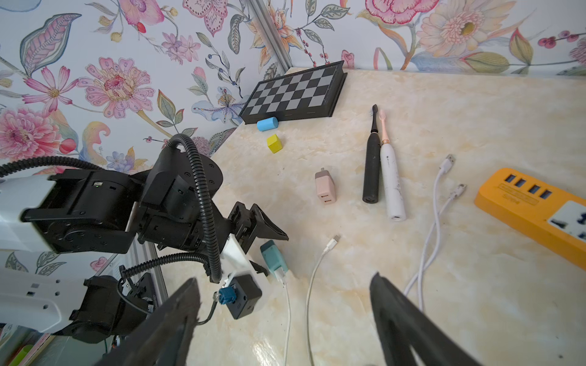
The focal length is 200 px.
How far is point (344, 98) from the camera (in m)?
0.526
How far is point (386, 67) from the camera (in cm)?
52.6
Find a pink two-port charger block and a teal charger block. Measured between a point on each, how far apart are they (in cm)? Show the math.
Pink two-port charger block: at (326, 190), depth ~ 35.7 cm
Teal charger block: at (273, 258), depth ~ 33.3 cm
Offset across the image ~ 13.7 cm
Depth offset = 35.7 - 33.3 = 2.4 cm
Straight-line distance = sqrt(offset across the image**2 + depth offset**2) = sqrt(13.7**2 + 2.4**2) = 13.9 cm
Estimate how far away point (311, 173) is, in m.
0.445
